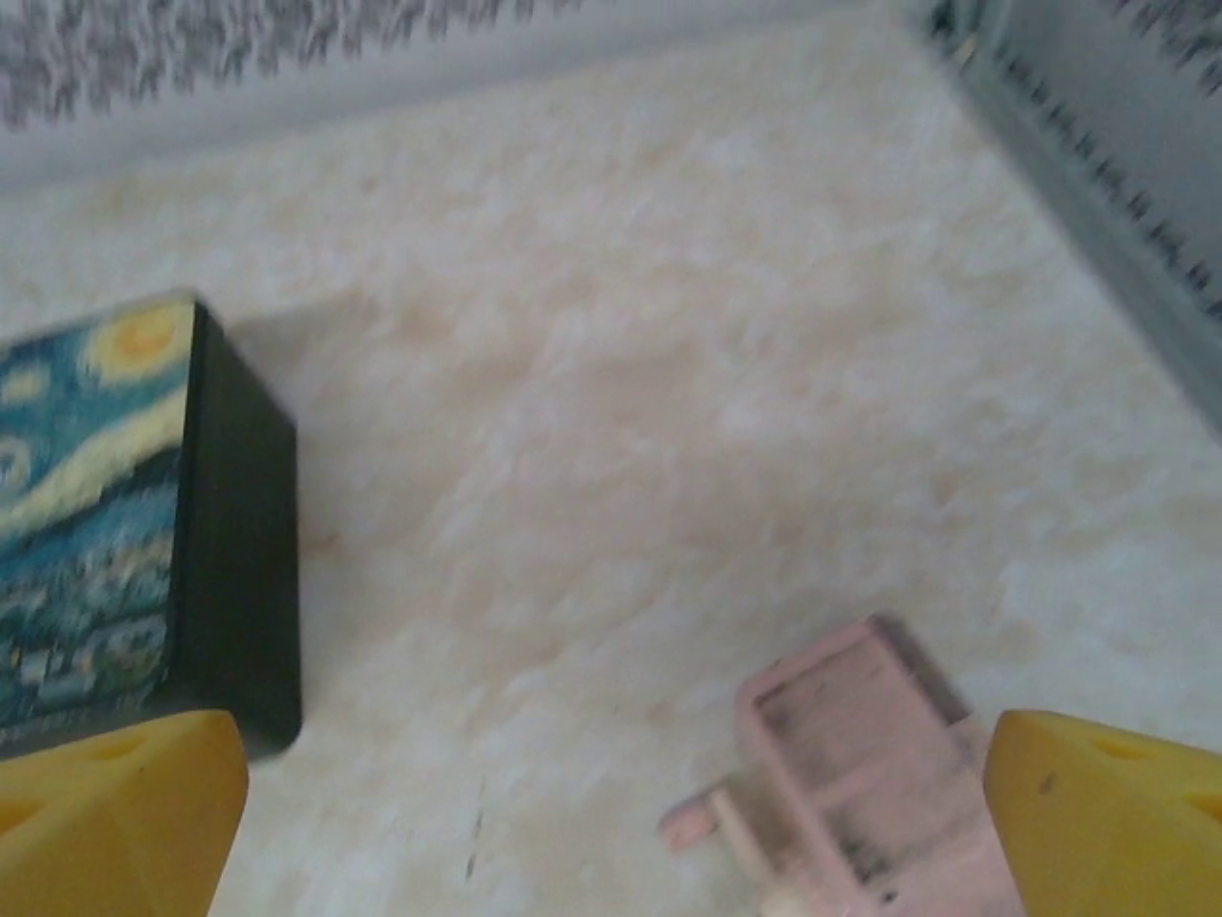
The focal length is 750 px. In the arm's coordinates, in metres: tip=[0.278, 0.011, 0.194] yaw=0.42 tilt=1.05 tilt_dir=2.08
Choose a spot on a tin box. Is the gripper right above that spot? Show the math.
Tin box: pixel (96, 518)
Spot straight below the gripper: (697, 886)
Error right in the image ≈ -0.193 m
Error up in the image ≈ 0.105 m
Image right, in the arm's axes = (cos(yaw), sin(yaw)) = (cos(0.42), sin(0.42)) = (0.913, 0.408)
Image up, in the arm's axes = (-sin(yaw), cos(yaw)) = (-0.408, 0.913)
Move = error right × image right + error up × image up = -0.193 × (0.913, 0.408) + 0.105 × (-0.408, 0.913) = (-0.219, 0.017) m
Target = tip + move = (0.278, 0.011) + (-0.219, 0.017) = (0.059, 0.028) m
Length of the move = √((-0.219)² + 0.017²) = 0.220 m
Lined up (within 0.02 m)? 0.220 ≥ 0.02, so no
